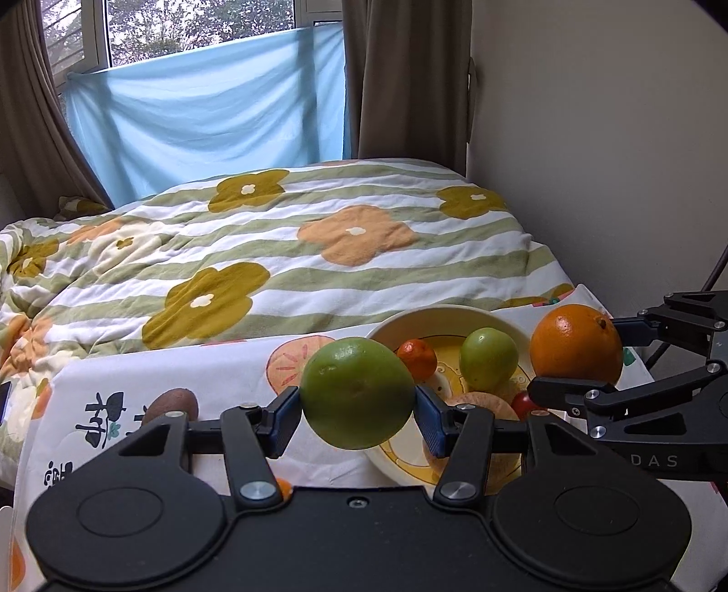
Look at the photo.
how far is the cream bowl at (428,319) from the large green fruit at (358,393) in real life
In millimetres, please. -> ~223 mm
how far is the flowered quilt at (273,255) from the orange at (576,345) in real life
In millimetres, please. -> ~709 mm
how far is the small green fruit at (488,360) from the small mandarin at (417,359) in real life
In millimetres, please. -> ~61 mm
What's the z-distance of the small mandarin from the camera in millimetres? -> ~289 mm
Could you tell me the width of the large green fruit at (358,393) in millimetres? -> ~45 mm
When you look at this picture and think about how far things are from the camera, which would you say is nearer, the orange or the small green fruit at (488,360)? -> the orange
